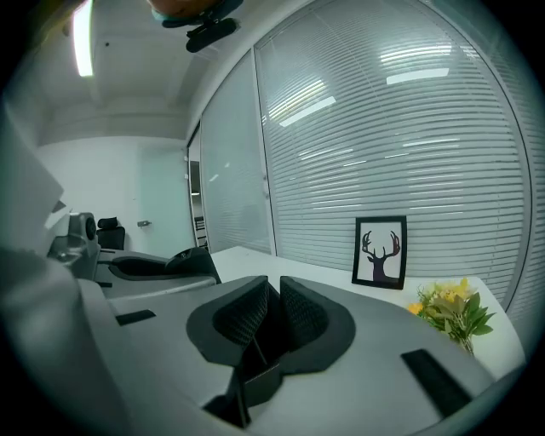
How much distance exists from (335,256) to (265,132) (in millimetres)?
696

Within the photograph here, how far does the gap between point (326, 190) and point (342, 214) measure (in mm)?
108

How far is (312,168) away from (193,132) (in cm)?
214.0

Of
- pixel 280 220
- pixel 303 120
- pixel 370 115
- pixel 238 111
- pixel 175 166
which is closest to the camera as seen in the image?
pixel 370 115

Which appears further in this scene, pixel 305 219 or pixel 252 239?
pixel 252 239

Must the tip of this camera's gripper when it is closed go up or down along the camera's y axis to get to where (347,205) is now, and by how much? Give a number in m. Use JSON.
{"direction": "up", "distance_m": 0.085}

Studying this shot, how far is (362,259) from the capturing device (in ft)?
1.130

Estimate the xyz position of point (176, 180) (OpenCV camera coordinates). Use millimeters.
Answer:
(-1726, -601, 1933)

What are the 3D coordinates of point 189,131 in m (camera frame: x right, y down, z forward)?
(-1.452, -1.434, 1.752)

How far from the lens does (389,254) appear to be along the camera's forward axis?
0.291m

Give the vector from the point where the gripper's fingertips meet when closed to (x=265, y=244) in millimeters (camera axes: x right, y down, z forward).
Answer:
(-43, 123, 632)

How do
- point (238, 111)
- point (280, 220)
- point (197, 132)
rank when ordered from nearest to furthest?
1. point (280, 220)
2. point (238, 111)
3. point (197, 132)

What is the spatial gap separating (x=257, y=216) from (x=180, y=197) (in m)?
2.021

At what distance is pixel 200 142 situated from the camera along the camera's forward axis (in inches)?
53.94

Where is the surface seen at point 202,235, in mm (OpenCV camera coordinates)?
(-1373, 398, 2268)

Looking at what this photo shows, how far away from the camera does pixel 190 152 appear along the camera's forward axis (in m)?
2.050

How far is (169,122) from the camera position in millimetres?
1720

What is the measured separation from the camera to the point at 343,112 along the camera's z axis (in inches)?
14.36

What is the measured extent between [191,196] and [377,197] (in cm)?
254.8

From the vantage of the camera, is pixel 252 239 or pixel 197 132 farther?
pixel 197 132

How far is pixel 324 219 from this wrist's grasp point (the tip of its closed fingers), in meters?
0.432

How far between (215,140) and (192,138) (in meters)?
1.233

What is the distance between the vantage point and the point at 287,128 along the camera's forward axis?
536 mm

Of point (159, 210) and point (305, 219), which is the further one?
point (159, 210)

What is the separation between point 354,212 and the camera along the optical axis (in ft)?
1.328

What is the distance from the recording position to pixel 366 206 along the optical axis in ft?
1.232

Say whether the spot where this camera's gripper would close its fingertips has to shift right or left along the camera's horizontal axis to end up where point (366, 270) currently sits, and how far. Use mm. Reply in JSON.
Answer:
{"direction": "right", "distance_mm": 293}
